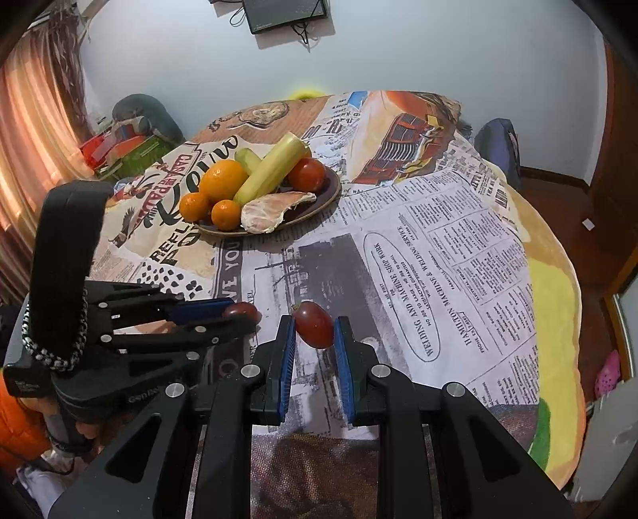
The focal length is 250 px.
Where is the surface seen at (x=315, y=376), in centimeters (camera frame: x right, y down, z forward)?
(0.2, 7.5, 15.3)

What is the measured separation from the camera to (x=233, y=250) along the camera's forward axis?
0.253m

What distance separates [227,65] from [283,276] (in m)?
1.459

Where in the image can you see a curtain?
(36, 132)

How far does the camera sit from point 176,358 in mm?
107

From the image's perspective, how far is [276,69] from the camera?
1.017 meters

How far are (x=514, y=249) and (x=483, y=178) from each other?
0.125 m

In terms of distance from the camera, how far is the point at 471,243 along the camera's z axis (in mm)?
200

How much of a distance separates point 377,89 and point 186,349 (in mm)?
1388

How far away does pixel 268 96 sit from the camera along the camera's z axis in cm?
114.9

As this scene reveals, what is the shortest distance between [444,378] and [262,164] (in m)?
0.273

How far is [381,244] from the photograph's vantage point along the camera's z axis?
8.72 inches

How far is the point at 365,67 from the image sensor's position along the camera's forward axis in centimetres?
94.4

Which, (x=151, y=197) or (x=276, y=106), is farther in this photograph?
(x=276, y=106)

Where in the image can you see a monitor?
[285,14]

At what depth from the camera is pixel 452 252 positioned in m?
0.198

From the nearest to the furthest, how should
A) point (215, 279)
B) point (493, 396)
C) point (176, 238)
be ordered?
1. point (493, 396)
2. point (215, 279)
3. point (176, 238)

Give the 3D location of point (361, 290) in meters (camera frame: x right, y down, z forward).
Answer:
(0.039, 0.020, 0.194)

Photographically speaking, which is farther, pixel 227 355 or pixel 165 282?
pixel 165 282

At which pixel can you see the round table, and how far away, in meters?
(458, 255), 0.194 meters
